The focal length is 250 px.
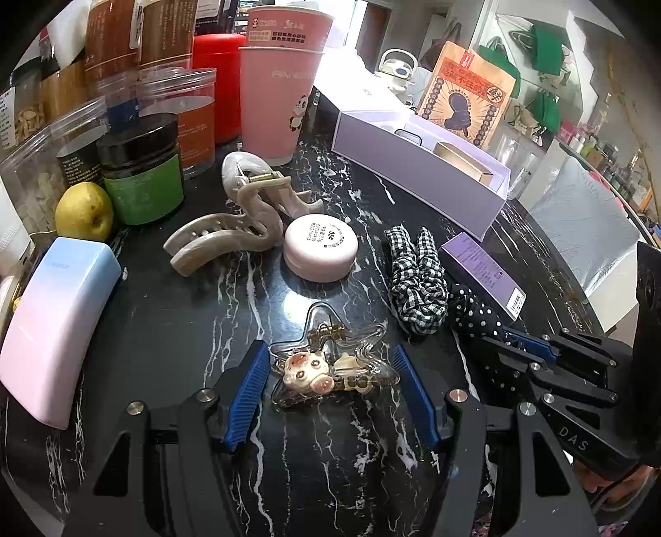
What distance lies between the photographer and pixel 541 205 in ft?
2.26

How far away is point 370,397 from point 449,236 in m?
0.19

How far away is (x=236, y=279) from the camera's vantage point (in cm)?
15.6

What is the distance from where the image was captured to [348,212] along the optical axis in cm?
22.5

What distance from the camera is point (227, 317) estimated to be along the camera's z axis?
13.9 centimetres

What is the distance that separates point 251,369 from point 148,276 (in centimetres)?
11.3

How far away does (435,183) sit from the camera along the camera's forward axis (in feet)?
0.82

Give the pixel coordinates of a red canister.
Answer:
(219, 79)

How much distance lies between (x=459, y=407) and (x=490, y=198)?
232 millimetres

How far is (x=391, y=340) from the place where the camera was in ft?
0.49

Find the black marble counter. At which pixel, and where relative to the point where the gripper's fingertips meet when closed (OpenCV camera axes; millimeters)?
(165, 322), offset (-97, -9, -4)

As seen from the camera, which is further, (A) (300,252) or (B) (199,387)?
(A) (300,252)

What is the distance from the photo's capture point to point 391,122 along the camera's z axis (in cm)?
37.2

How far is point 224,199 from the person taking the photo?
0.20 m

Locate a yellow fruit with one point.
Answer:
[85,213]

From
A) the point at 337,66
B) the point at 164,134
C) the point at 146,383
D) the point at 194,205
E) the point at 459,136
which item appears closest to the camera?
the point at 146,383

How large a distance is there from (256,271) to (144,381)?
0.330 ft

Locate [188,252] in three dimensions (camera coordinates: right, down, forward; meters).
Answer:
(-0.080, -0.015, 0.126)

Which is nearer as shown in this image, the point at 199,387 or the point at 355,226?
the point at 199,387

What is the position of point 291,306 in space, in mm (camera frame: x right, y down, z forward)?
(-23, 16, 152)

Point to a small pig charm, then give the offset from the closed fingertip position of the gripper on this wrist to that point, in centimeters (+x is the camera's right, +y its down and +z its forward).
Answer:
(326, 370), offset (-0.1, 0.1, -3.4)

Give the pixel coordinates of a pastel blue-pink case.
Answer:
(54, 331)
